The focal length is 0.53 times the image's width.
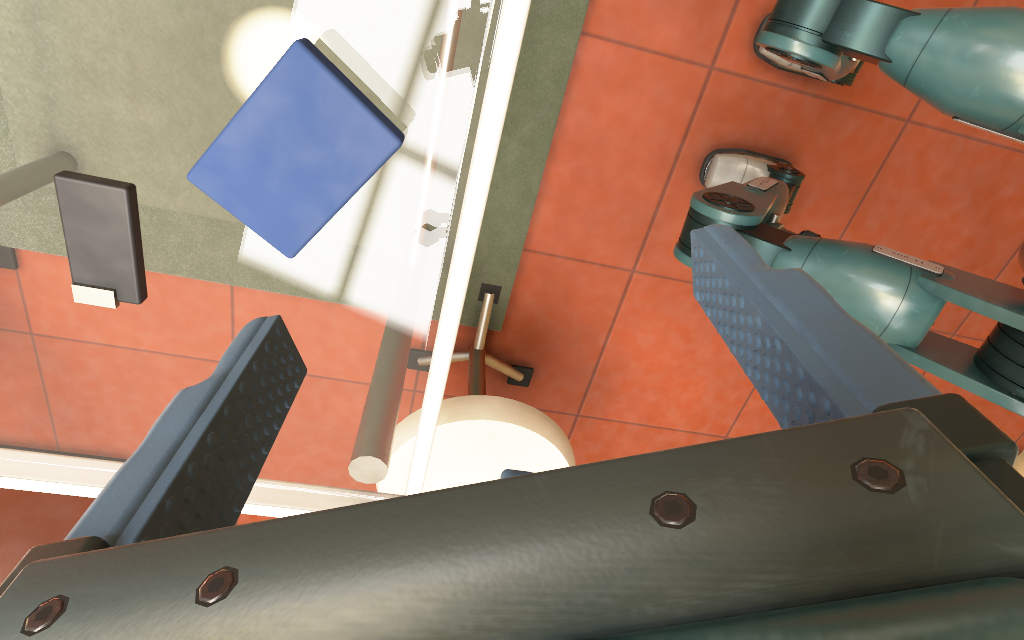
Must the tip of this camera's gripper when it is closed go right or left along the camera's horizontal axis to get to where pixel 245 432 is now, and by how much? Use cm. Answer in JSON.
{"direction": "left", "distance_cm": 5.3}

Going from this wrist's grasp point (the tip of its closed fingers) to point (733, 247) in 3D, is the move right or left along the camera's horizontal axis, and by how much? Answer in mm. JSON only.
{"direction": "right", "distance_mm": 58}

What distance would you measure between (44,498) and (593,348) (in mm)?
1384

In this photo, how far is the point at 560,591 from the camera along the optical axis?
5.3 cm

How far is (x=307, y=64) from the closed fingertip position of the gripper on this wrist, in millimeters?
288

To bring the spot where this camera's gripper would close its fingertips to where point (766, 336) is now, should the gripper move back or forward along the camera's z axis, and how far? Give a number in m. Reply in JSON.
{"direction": "back", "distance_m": 0.048}

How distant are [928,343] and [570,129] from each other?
72.5 cm

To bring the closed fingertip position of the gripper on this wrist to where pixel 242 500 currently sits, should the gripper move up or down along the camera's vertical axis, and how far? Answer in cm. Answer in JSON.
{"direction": "down", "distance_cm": 4.3}

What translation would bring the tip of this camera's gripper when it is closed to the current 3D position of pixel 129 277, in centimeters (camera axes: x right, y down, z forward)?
(-29.4, -2.9, 28.4)

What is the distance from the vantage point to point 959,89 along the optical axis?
1.895 ft

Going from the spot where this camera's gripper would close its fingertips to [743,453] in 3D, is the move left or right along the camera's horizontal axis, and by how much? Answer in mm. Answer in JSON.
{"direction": "right", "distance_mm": 32}

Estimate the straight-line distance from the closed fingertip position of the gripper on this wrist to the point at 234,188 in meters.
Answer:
0.321

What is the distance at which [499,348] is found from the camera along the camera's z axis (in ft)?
4.598

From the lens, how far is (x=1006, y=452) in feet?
0.228

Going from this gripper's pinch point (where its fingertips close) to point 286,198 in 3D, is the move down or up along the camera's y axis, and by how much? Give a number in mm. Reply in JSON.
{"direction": "up", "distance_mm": 83}

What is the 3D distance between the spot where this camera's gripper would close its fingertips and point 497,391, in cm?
133.4

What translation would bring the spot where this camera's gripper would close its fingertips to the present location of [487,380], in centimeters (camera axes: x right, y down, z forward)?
(-5.7, 16.2, 129.9)

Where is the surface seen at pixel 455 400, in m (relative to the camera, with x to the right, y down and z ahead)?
(-0.094, 0.133, 0.920)

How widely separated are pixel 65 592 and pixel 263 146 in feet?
1.213

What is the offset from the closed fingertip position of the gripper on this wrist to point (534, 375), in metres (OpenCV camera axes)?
(0.065, 0.149, 1.299)
